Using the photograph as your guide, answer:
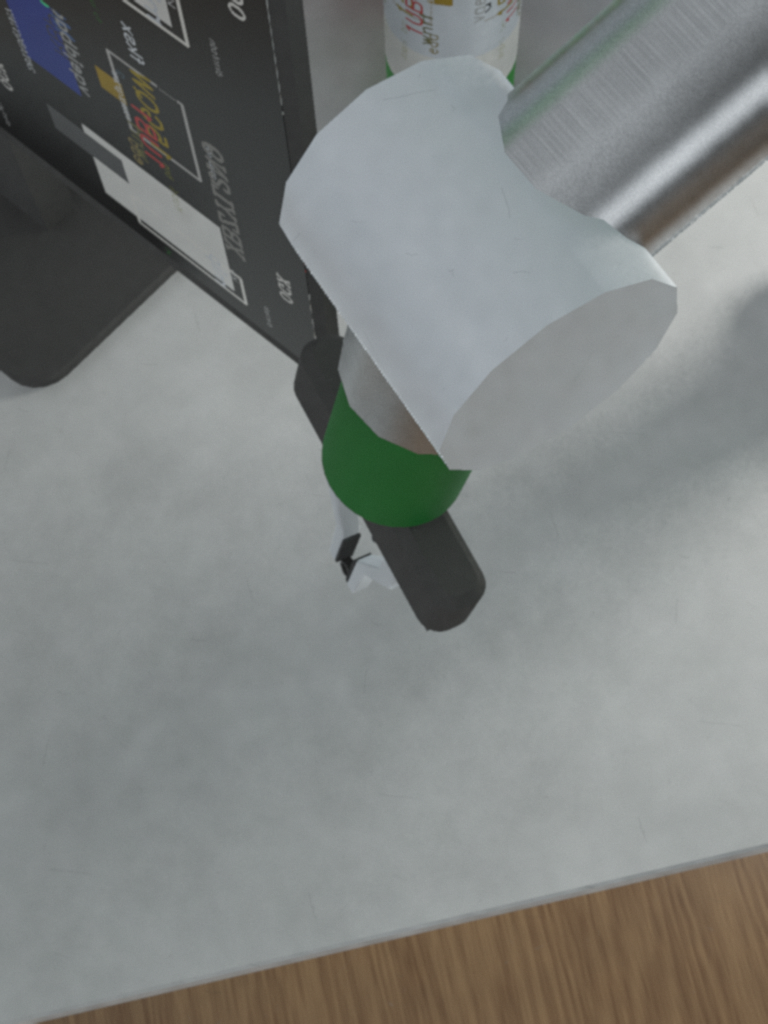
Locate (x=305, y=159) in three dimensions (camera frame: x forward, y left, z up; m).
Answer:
(0.452, 0.025, 0.113)

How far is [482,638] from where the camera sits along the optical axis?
0.830 meters

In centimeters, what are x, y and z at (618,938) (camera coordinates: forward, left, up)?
(154.0, -25.7, -46.7)

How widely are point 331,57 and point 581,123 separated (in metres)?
0.606

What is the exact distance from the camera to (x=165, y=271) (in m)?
0.918

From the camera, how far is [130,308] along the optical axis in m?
0.910

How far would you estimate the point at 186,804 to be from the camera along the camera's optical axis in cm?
79.8

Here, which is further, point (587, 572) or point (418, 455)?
point (587, 572)

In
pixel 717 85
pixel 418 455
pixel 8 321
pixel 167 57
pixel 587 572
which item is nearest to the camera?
pixel 717 85

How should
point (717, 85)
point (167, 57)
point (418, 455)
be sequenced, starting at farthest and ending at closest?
point (167, 57), point (418, 455), point (717, 85)

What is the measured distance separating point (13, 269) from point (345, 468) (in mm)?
446

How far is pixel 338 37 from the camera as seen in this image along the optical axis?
997mm

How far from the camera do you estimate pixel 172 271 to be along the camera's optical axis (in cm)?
92.2

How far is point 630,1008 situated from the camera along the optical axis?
1.513 metres

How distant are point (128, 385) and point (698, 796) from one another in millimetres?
430

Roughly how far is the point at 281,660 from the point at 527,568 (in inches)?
6.18

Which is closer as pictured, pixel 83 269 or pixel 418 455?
pixel 418 455

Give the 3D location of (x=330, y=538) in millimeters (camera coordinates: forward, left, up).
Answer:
(856, 33, -16)

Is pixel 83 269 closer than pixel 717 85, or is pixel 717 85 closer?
pixel 717 85

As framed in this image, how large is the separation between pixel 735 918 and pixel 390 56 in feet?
3.420

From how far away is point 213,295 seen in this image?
759 mm

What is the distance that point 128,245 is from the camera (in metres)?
0.925

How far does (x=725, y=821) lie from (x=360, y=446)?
374 mm
